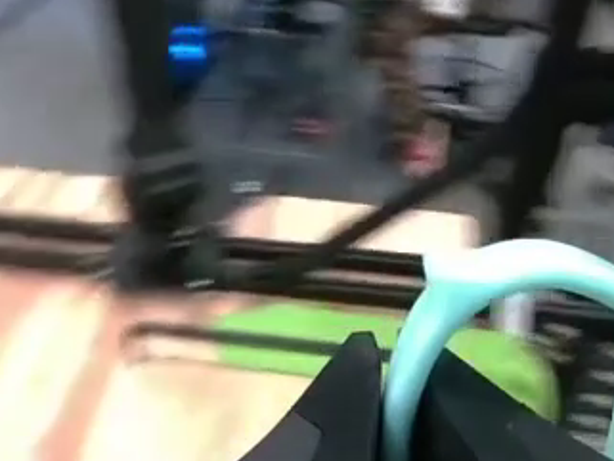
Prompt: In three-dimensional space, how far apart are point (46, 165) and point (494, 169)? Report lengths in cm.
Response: 207.2 cm

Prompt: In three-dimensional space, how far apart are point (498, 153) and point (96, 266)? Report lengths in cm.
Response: 44.3 cm

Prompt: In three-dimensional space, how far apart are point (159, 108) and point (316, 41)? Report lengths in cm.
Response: 258.6 cm

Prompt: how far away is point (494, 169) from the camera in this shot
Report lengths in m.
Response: 0.570 m

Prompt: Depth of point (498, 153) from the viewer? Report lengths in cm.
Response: 55.4 cm

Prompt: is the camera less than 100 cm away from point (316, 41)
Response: No

